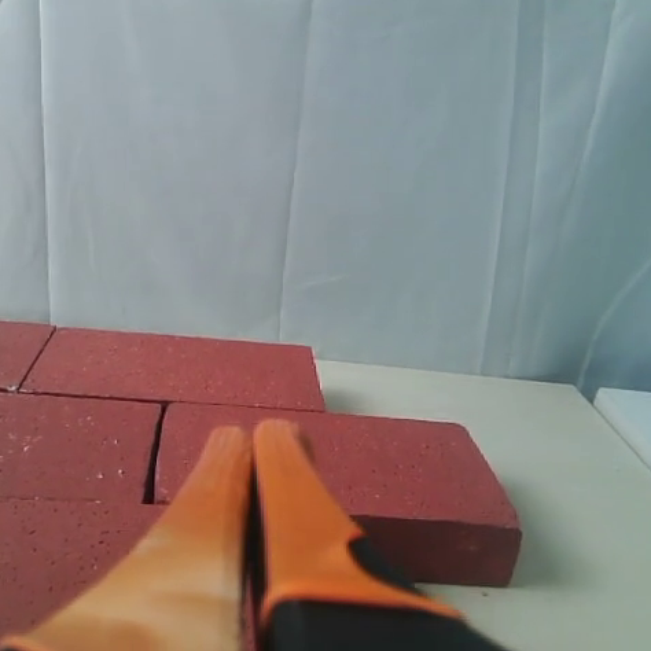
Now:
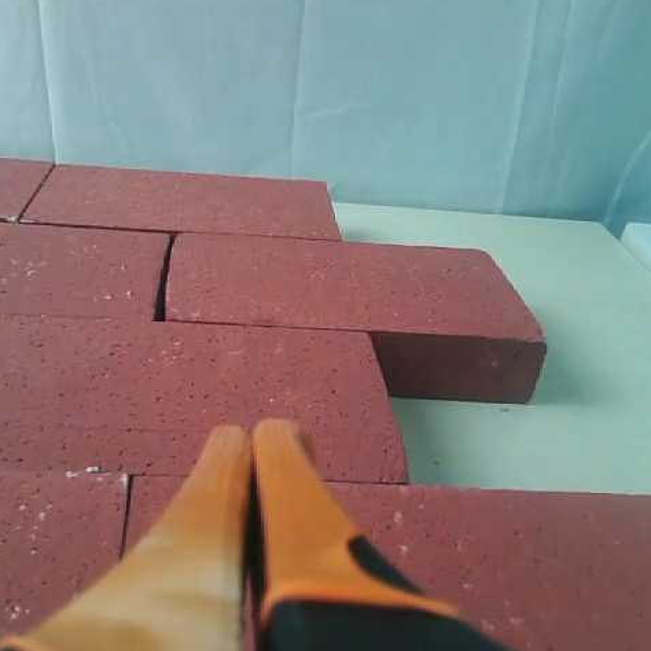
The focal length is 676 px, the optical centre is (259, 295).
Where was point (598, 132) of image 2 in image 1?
[565, 302]
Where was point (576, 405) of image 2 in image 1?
[553, 589]
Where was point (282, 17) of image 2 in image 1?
[272, 195]
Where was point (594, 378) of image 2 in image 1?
[570, 558]
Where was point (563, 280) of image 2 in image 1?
[539, 448]
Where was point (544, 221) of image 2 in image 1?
[520, 383]
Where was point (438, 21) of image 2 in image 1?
[414, 202]
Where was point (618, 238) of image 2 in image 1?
[591, 402]
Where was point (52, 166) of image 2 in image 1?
[53, 330]
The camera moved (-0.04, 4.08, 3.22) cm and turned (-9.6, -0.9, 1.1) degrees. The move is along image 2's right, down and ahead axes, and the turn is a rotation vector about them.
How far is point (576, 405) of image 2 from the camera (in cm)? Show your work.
Match in image 1: (553, 589)
Lens distortion: small
Without the rotation = (553, 589) rotated by (9.6, 0.9, -1.1) degrees = (553, 458)
Shift in y = 458 − 405 = 53 px
Pixels from centre = 458 − 295 = 163 px
Depth = (focal length × move down − pixels from centre × move ahead) / shift = (676 × 4.08 − 163 × 3.22) / 53 = (2758.08 − 524.86) / 53 = 2233.22 / 53 = 42.1 cm
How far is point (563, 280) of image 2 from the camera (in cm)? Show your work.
Match in image 1: (539, 448)
Lens distortion: small
Without the rotation = (539, 448) rotated by (9.6, 0.9, -1.1) degrees = (547, 327)
Shift in y = 327 − 280 = 47 px
Pixels from centre = 327 − 295 = 32 px
Depth = (focal length × move down − pixels from centre × move ahead) / shift = (676 × 4.08 − 32 × 3.22) / 47 = (2758.08 − 103.04) / 47 = 2655.04 / 47 = 56.5 cm
